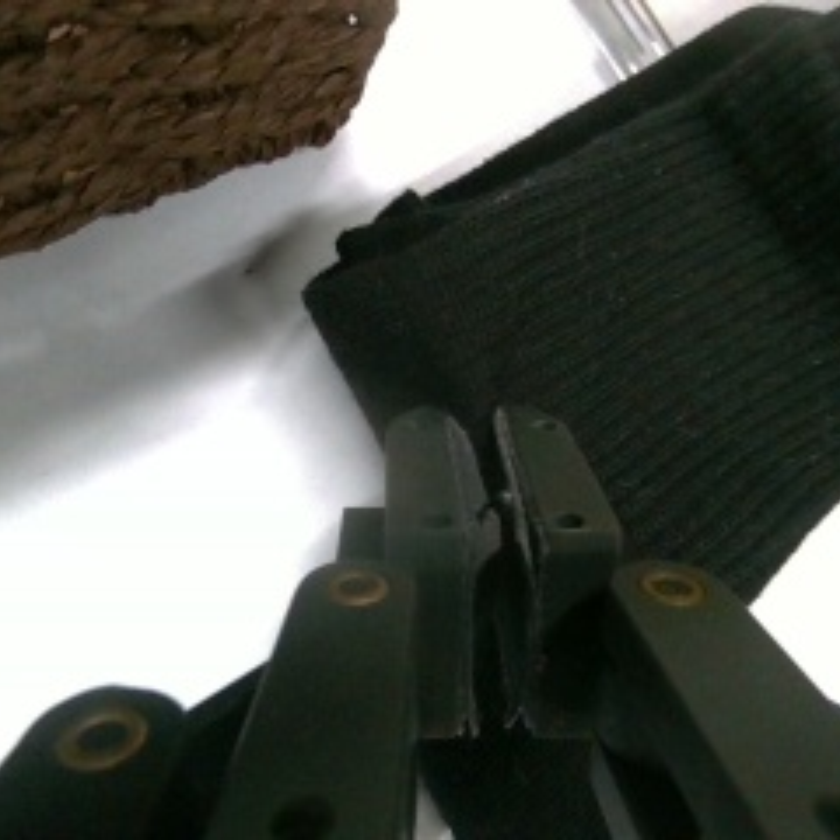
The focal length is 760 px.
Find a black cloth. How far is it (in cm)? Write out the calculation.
Pixel: (715, 274)
Edges: (560, 120), (822, 513)
Size in the image = sqrt((822 - 560)**2 + (513 - 120)**2) = 472 px
Actual size ~ 7.4 cm
Depth = focal length * actual size / size in the image = 760 * 7.4 / 472 = 11.9 cm
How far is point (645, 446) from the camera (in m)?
0.103
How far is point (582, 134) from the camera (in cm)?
12.7
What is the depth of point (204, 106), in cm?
10.3
